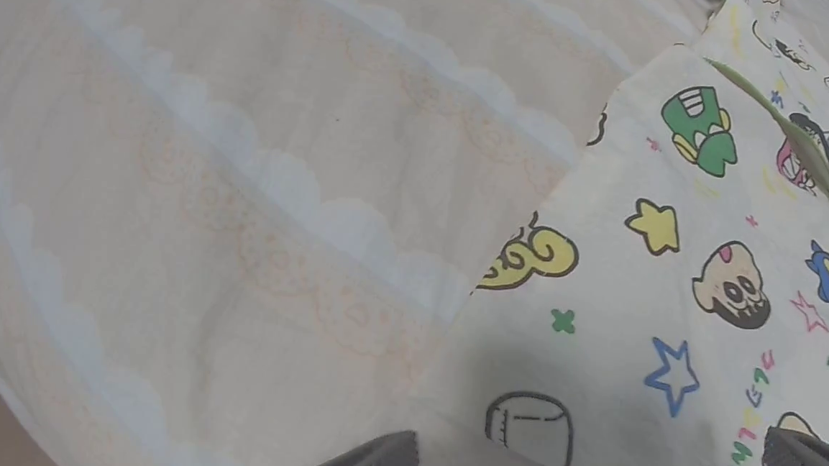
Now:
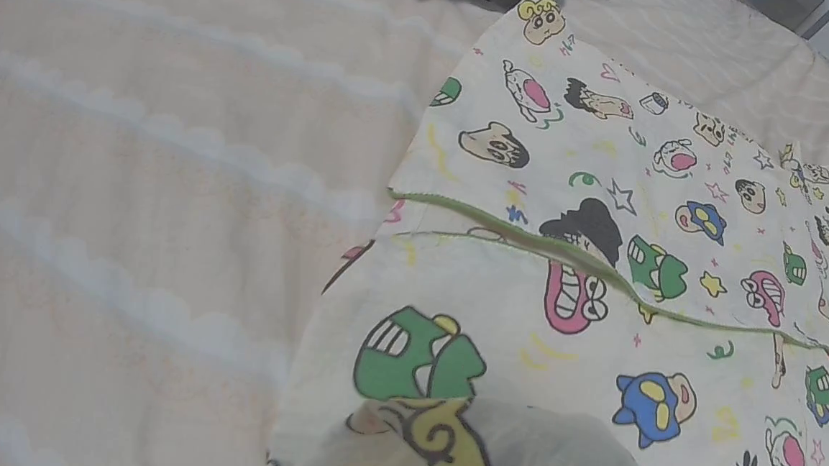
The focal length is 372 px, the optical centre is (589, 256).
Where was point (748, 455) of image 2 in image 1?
moved
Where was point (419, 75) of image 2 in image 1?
[620, 27]
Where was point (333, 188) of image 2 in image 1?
[524, 106]
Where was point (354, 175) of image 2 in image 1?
[549, 100]
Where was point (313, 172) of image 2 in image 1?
[504, 84]
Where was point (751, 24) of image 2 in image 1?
out of view
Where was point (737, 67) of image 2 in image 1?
out of view
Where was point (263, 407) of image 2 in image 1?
[390, 332]
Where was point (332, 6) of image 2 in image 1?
out of view
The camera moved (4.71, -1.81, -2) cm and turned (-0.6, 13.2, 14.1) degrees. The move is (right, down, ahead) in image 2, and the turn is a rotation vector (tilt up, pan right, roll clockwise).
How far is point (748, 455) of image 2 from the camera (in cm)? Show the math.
In image 1: it moved, so can't triangulate
Depth ≈ 19.0 cm
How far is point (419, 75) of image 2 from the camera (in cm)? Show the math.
In image 1: (620, 27)
Lens distortion: too large to triangulate
Depth ≈ 20.7 cm
